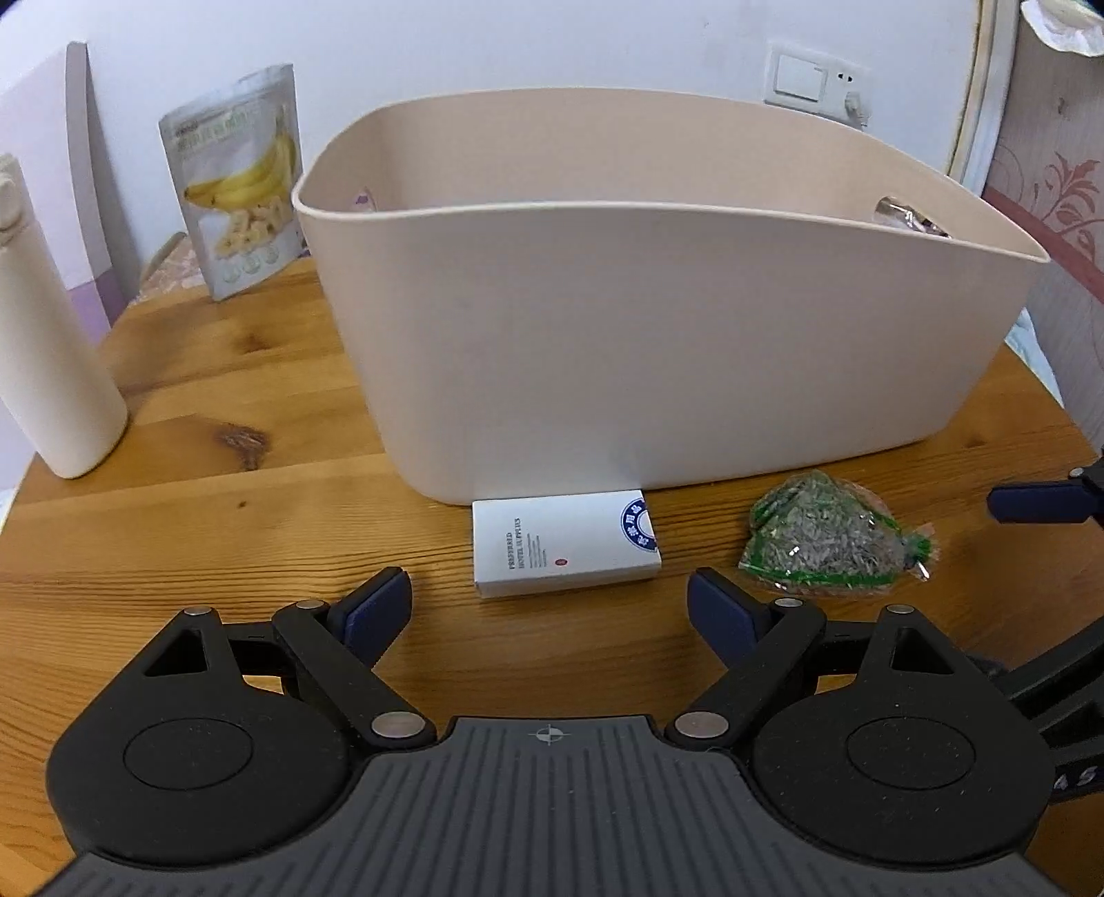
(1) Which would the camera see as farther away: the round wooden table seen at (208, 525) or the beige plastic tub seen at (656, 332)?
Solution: the round wooden table
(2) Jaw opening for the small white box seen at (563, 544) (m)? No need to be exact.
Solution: approximately 0.03 meters
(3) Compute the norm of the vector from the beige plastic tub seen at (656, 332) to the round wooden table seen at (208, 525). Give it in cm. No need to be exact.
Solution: approximately 19 centimeters
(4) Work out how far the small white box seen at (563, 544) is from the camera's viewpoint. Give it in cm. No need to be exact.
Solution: approximately 17 centimeters
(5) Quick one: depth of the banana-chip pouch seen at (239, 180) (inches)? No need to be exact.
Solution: approximately 11 inches
